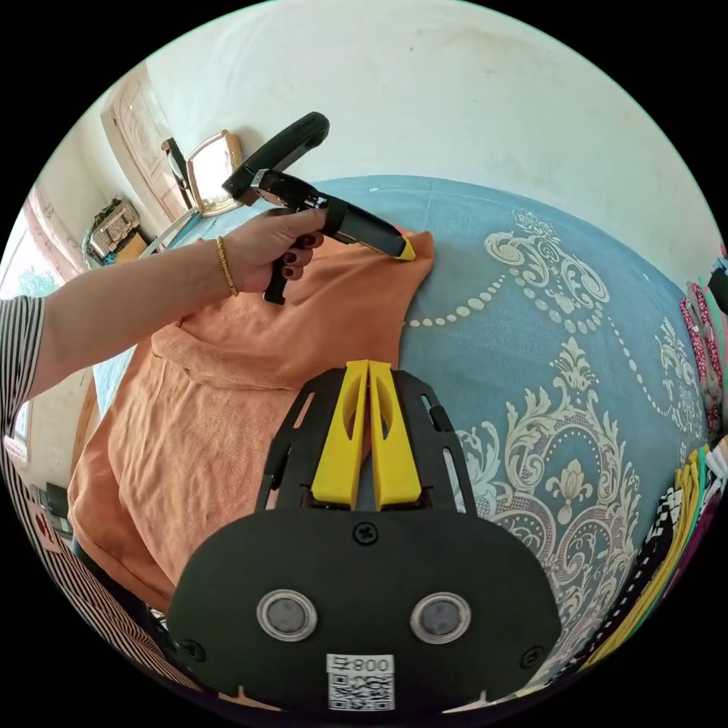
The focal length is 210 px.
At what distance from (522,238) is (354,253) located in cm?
35.9

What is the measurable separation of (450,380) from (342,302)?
172 mm

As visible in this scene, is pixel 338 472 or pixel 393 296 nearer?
pixel 338 472

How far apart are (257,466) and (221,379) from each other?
0.461 ft

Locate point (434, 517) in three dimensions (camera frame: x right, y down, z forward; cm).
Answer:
(1.8, 4.0, 4.9)

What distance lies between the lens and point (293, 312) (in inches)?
11.64

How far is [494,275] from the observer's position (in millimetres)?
288

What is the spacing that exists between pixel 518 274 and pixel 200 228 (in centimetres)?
133.9

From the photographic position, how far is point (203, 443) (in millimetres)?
236

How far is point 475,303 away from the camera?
0.269 metres

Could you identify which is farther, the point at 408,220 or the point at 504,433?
the point at 408,220

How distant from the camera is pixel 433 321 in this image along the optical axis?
26.9 centimetres

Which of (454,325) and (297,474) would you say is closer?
(297,474)

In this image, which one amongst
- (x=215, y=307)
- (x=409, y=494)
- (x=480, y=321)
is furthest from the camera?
(x=215, y=307)

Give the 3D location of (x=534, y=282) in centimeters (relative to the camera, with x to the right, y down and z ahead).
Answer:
(27.6, -14.8, 27.1)

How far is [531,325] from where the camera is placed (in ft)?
0.782

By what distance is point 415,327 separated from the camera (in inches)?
10.57

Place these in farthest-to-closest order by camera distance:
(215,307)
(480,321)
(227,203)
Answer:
(227,203) → (215,307) → (480,321)

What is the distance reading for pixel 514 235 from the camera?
13.06 inches

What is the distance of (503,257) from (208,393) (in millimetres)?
547

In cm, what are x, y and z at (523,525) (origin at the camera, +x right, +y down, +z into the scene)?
(15.7, 15.5, 14.4)

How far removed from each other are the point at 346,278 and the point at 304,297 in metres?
0.070

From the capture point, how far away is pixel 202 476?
0.212m
